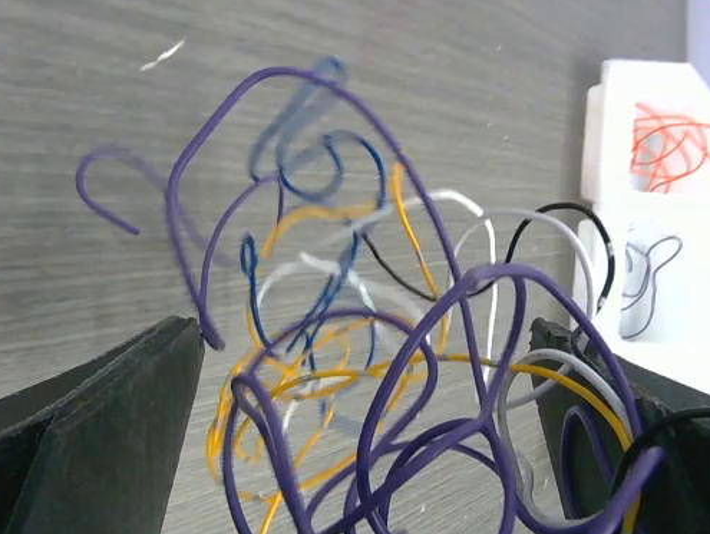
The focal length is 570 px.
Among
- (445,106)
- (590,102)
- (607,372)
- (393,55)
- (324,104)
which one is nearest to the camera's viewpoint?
(607,372)

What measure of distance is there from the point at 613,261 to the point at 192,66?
13.65 inches

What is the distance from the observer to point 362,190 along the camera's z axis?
0.308 m

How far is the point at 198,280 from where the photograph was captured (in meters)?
0.245

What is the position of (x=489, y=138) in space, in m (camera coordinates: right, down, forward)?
(0.094, -0.090, 0.390)

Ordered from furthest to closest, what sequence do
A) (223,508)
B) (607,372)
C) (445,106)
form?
(445,106), (223,508), (607,372)

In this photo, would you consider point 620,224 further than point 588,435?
Yes

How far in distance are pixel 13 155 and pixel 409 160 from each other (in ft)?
0.670

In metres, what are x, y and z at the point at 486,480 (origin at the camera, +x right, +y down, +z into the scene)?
(0.094, 0.152, 0.397)

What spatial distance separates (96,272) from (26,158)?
4.6 centimetres

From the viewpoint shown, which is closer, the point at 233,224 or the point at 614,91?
the point at 233,224

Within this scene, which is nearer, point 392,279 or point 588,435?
point 588,435

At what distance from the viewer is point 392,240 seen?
32.5 centimetres

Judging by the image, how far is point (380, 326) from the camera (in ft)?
1.053

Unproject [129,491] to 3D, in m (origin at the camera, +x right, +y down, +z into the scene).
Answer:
(-0.042, 0.042, 0.107)

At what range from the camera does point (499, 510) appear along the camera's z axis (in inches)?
16.12

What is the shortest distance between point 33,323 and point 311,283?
12.5 cm

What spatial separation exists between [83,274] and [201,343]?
8.7 centimetres

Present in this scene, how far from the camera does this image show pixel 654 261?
0.559 meters

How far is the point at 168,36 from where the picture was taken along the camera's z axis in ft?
0.765

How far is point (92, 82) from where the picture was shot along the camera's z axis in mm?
214

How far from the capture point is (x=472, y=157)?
377 millimetres

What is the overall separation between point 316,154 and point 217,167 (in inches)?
2.24
